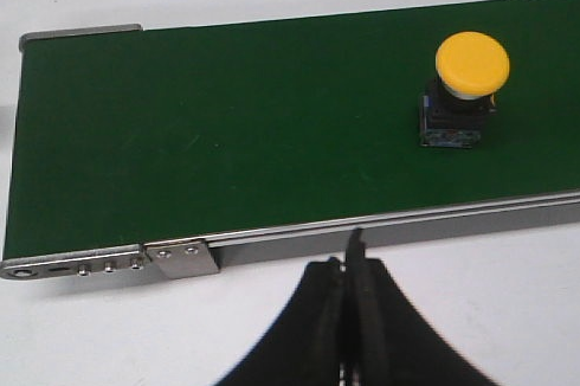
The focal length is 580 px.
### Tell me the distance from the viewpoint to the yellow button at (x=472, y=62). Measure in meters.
0.306

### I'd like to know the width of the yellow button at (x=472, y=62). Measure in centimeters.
3.8

